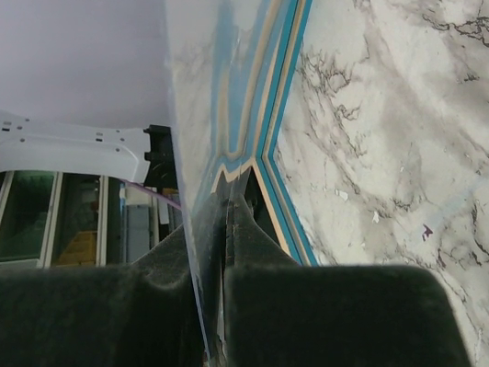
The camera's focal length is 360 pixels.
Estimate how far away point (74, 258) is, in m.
2.34
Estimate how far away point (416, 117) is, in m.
0.20
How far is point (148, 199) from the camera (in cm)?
255.5
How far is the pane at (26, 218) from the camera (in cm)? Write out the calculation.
True size ≈ 28.6 cm
Edges: (3, 213), (45, 223)
Size in pixels = sqrt((45 - 3)^2 + (223 - 213)^2) = 43 px
Distance from the camera = focal length * true size / size in pixels = 360 * 28.6 / 43 = 239.4 cm
